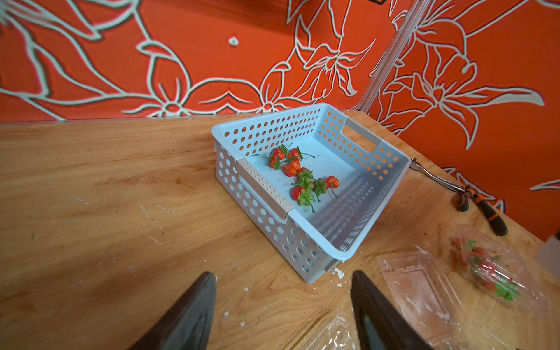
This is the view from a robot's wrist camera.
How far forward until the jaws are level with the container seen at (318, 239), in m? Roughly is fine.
About 0.07 m along the axis.
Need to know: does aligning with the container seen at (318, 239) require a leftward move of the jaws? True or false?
false
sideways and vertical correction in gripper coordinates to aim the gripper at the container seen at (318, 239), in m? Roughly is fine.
The gripper should go 0.03 m right and 0.04 m down.
